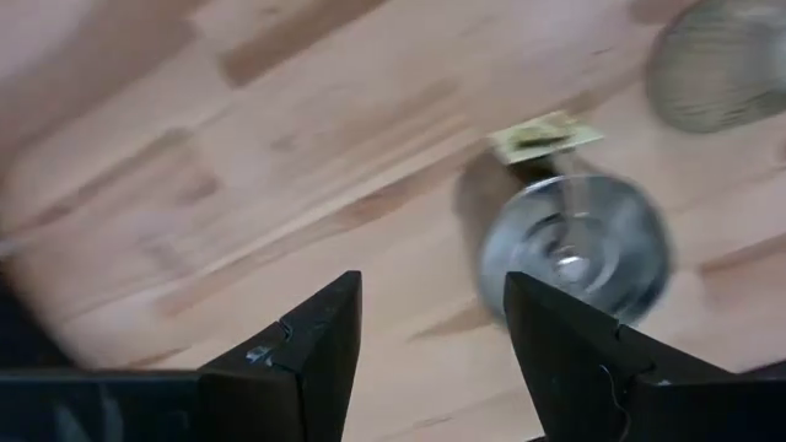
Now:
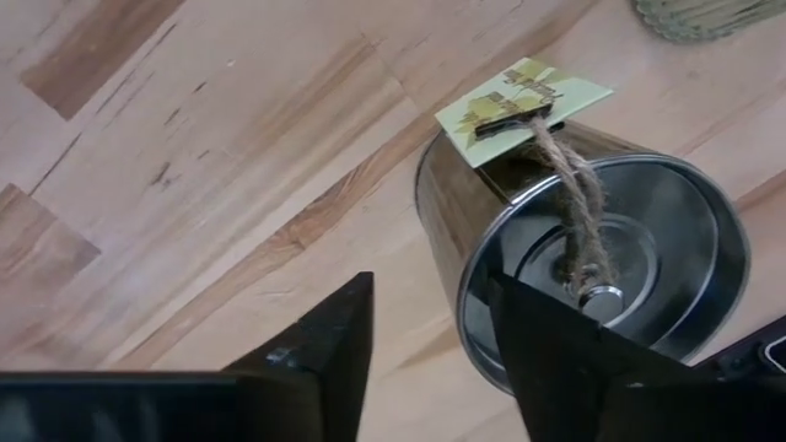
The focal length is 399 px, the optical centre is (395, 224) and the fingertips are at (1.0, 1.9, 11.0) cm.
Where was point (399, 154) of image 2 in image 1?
[456, 166]
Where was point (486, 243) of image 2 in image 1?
[505, 213]
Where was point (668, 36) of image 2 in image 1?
[672, 122]
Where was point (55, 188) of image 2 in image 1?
[210, 135]
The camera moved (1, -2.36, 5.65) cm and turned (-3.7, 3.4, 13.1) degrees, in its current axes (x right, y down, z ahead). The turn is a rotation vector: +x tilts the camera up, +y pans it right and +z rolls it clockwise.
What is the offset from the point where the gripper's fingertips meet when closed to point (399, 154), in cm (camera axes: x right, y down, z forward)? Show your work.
In image 1: (456, 166)
Lens distortion: small
With the camera's turn undone = (456, 166) rotated by (3.7, -3.4, -13.1) degrees = (415, 130)
Shift in y = 130 - 154 = -24 px
Pixels from centre = 130 - 224 = -94 px
Depth = (focal length * move down - pixels from centre * move ahead) / shift = (399 * (-2.36) - (-94) * 5.65) / (-24) = (-941.64 - (-531.1)) / (-24) = -410.54 / (-24) = 17.1 cm
Right of the camera = (x - centre x) * depth / focal length = (399 - 395) * 17.1 / 399 = 0.2 cm
Down from the camera = (y - centre y) * depth / focal length = (154 - 224) * 17.1 / 399 = -3.0 cm
Offset = (right, down, depth) - fingertips = (0.2, -3.0, 17.1) - (1.0, 1.9, 11.0) = (-0.8, -4.9, 6.1) cm
Is that point where the fingertips would close? no
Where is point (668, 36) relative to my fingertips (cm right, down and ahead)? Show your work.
In image 1: (672, 122)
Lens distortion: small
With the camera's turn undone = (672, 122) rotated by (3.7, -3.4, -13.1) degrees = (612, 41)
Shift in x = 612 - 668 = -56 px
Pixels from centre = 612 - 395 = 217 px
Depth = (focal length * move right - pixels from centre * move ahead) / shift = (399 * 1 - 217 * 5.65) / (-56) = (399 - 1226.05) / (-56) = -827.05 / (-56) = 14.8 cm
Right of the camera ≈ 10.3 cm
Down from the camera ≈ -7.1 cm
Offset = (right, down, depth) - fingertips = (10.3, -7.1, 14.8) - (1.0, 1.9, 11.0) = (9.3, -9.0, 3.8) cm
Is that point where the fingertips would close? no
